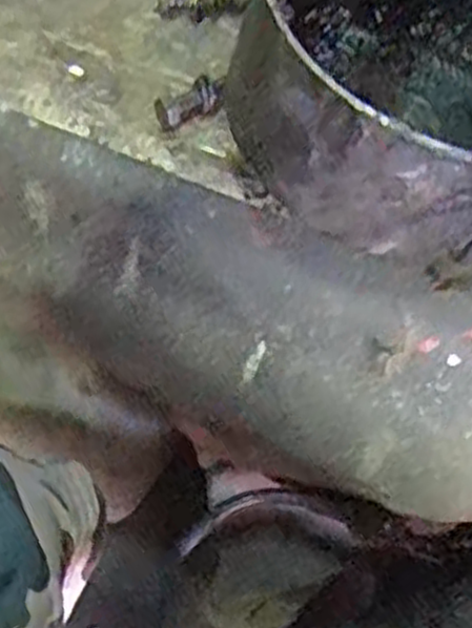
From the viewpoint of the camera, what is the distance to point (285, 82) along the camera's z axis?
0.22 meters

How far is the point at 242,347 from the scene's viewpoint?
0.955ft

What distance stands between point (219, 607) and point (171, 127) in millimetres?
522

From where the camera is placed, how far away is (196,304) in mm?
286

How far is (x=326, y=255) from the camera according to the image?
26.4cm

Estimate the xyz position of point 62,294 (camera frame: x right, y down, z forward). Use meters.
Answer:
(-0.067, -0.007, 0.305)

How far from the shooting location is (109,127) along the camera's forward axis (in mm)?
274

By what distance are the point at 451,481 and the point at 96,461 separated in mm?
320

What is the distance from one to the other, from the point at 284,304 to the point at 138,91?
0.09 metres

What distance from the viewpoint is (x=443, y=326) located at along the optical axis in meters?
0.27

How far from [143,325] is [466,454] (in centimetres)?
12.2

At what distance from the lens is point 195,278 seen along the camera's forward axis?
0.28 m

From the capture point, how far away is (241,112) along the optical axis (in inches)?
9.68

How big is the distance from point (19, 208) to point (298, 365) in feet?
0.38

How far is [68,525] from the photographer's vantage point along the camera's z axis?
0.36m

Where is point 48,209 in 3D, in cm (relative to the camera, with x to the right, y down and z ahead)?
(-6.7, -3.7, 28.5)

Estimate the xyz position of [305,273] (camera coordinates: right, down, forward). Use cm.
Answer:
(2.1, -1.2, 26.8)

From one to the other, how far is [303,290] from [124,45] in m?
0.11
